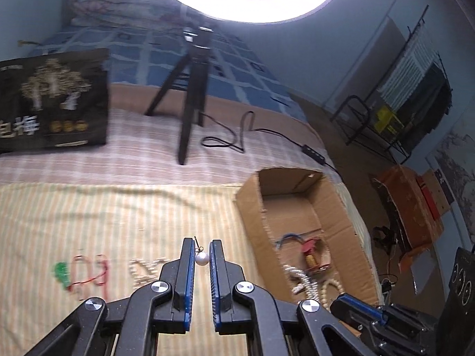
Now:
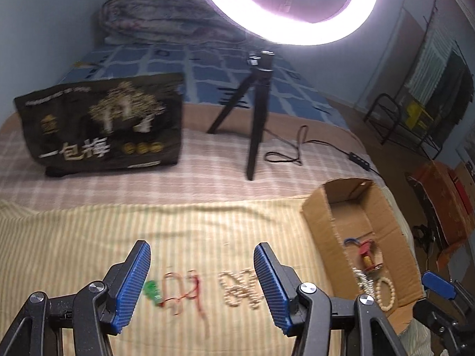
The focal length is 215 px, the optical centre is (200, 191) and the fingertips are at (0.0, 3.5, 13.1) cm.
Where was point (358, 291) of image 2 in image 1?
[292, 294]
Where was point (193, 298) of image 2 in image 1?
[100, 285]
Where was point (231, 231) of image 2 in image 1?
[148, 216]
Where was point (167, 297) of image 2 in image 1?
[74, 281]
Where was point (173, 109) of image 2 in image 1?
[98, 86]
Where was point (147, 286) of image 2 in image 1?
[57, 267]
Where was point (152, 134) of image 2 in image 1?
[78, 112]
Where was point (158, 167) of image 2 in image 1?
[85, 147]
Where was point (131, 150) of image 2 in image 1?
[57, 128]
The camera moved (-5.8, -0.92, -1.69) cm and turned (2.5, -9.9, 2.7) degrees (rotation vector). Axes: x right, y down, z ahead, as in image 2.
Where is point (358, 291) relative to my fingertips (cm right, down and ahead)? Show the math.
Same point in image 1: (292, 294)
Lens distortion: too large to triangulate
Estimated depth ≈ 18.2 cm
Right of the camera ≈ 18.9 cm
Down from the camera ≈ 12.0 cm
Offset = (right, down, depth) - fingertips = (18.9, 12.0, 18.2) - (0.0, 3.5, 13.1) = (18.9, 8.5, 5.1) cm
If I closed now, would that point be between the fingertips? no
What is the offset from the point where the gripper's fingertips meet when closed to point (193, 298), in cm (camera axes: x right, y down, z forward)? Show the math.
Same point in image 1: (100, 285)
Lens distortion: too large to triangulate
Estimated depth ≈ 22.1 cm
Right of the camera ≈ -0.8 cm
Down from the camera ≈ 12.2 cm
Offset = (right, down, depth) - fingertips = (-0.8, 12.2, 22.1) - (0.0, 3.5, 13.1) = (-0.8, 8.7, 9.0) cm
If I closed now, would that point be between the fingertips? no
